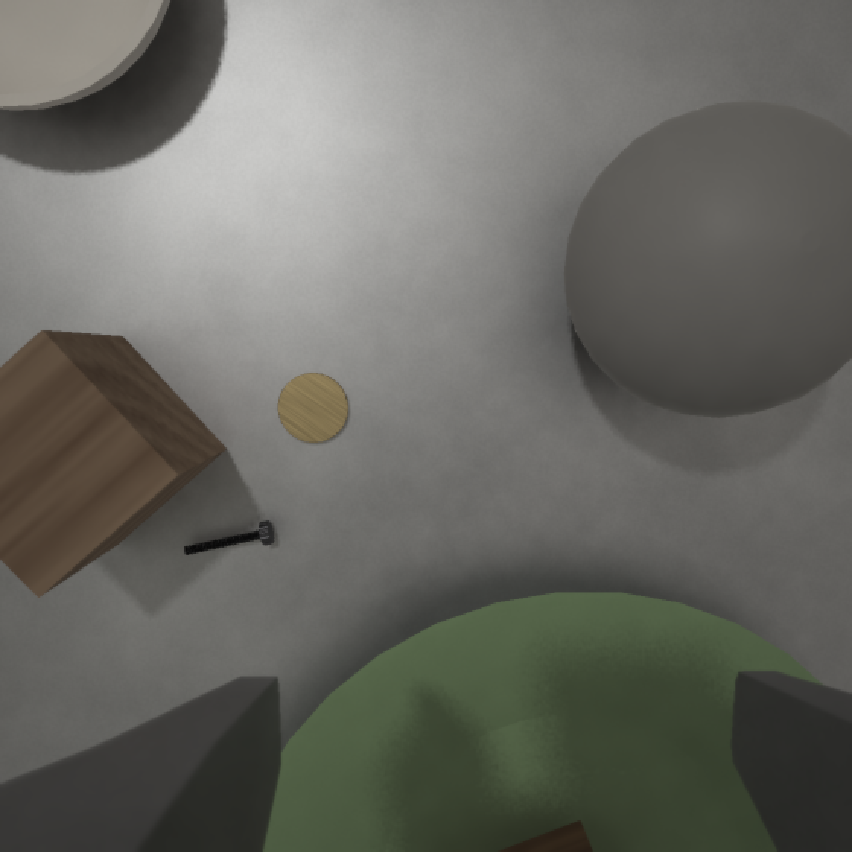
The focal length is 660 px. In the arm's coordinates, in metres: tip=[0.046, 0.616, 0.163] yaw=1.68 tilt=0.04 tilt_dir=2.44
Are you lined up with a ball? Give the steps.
Ball: at (718, 260)
Going straight down, the gripper lands at: (449, 528)
Offset right in the image ≈ 0.048 m
Offset up in the image ≈ 0.072 m
Image right, in the arm's axes = (cos(yaw), sin(yaw)) = (cos(1.68), sin(1.68)) = (-0.109, 0.994)
Image up, in the arm's axes = (-sin(yaw), cos(yaw)) = (-0.994, -0.109)
Move = offset right × image right + offset up × image up = 0.048 × (-0.109, 0.994) + 0.072 × (-0.994, -0.109) = (-0.077, 0.040) m
Goal = tip + move = (0.046, 0.616) + (-0.077, 0.040) = (-0.031, 0.656) m
Length of the move = √((-0.077)² + 0.040²) = 0.087 m
Lined up (within 0.02 m)? 0.087 ≥ 0.02, so no
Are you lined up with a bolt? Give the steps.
Bolt: at (262, 534)
Going straight down, the gripper lands at: (449, 528)
Offset right in the image ≈ -0.056 m
Offset up in the image ≈ 0.001 m
Image right, in the arm's axes = (cos(yaw), sin(yaw)) = (cos(1.68), sin(1.68)) = (-0.109, 0.994)
Image up, in the arm's axes = (-sin(yaw), cos(yaw)) = (-0.994, -0.109)
Move = offset right × image right + offset up × image up = -0.056 × (-0.109, 0.994) + 0.001 × (-0.994, -0.109) = (0.005, -0.056) m
Goal = tip + move = (0.046, 0.616) + (0.005, -0.056) = (0.051, 0.560) m
Length of the move = √(0.005² + (-0.056)²) = 0.056 m
Lined up (within 0.02 m)? 0.056 ≥ 0.02, so no
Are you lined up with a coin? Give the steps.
Coin: at (312, 406)
Going straight down, the gripper lands at: (449, 528)
Offset right in the image ≈ -0.041 m
Offset up in the image ≈ 0.039 m
Image right, in the arm's axes = (cos(yaw), sin(yaw)) = (cos(1.68), sin(1.68)) = (-0.109, 0.994)
Image up, in the arm's axes = (-sin(yaw), cos(yaw)) = (-0.994, -0.109)
Move = offset right × image right + offset up × image up = -0.041 × (-0.109, 0.994) + 0.039 × (-0.994, -0.109) = (-0.034, -0.045) m
Goal = tip + move = (0.046, 0.616) + (-0.034, -0.045) = (0.012, 0.571) m
Length of the move = √((-0.034)² + (-0.045)²) = 0.056 m
Lined up (within 0.02 m)? 0.056 ≥ 0.02, so no
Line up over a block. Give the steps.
Block: at (87, 452)
Going straight down, the gripper lands at: (449, 528)
Offset right in the image ≈ -0.088 m
Offset up in the image ≈ 0.032 m
Image right, in the arm's axes = (cos(yaw), sin(yaw)) = (cos(1.68), sin(1.68)) = (-0.109, 0.994)
Image up, in the arm's axes = (-sin(yaw), cos(yaw)) = (-0.994, -0.109)
Move = offset right × image right + offset up × image up = -0.088 × (-0.109, 0.994) + 0.032 × (-0.994, -0.109) = (-0.022, -0.091) m
Goal = tip + move = (0.046, 0.616) + (-0.022, -0.091) = (0.024, 0.525) m
Length of the move = √((-0.022)² + (-0.091)²) = 0.094 m
Lined up to begin with (within 0.02 m)? 0.094 ≥ 0.02, so no
